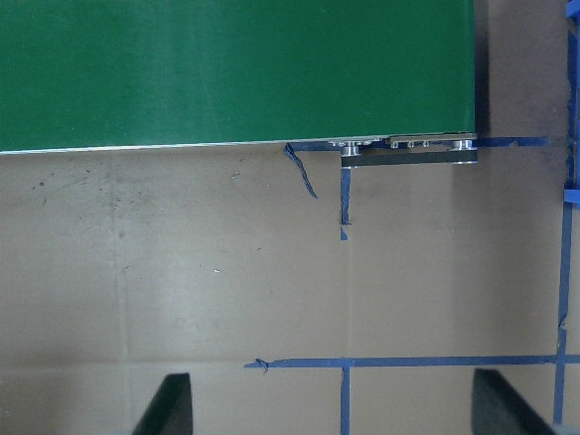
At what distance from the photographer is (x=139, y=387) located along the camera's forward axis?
52.5 centimetres

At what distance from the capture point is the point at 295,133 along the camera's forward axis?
42.0cm

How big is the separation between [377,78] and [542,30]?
204mm

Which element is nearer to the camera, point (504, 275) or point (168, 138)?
point (168, 138)

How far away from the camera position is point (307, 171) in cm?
49.5

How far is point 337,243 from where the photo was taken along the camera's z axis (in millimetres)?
502

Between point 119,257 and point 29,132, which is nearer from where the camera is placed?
point 29,132

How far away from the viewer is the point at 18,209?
50.8 cm

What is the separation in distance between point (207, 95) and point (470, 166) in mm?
282

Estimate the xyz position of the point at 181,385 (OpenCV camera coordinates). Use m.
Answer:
(-0.032, 0.050, 0.137)

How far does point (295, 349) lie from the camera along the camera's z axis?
51.5 centimetres

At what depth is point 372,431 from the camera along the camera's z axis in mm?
522

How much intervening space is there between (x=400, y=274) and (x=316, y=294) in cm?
9.5

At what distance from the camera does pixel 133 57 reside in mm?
420

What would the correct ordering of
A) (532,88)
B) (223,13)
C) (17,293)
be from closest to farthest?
(223,13) < (532,88) < (17,293)

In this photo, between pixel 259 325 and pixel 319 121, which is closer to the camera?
pixel 319 121

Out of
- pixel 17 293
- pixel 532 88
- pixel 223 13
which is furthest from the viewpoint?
pixel 17 293

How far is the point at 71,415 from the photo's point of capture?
1.739 ft

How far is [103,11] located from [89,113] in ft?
0.30

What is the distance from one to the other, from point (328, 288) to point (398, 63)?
243mm

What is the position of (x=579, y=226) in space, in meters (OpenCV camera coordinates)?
(0.312, 0.010, 0.493)

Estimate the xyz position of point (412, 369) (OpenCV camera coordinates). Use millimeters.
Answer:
(136, 170, 513)

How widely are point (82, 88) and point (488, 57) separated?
15.84 inches
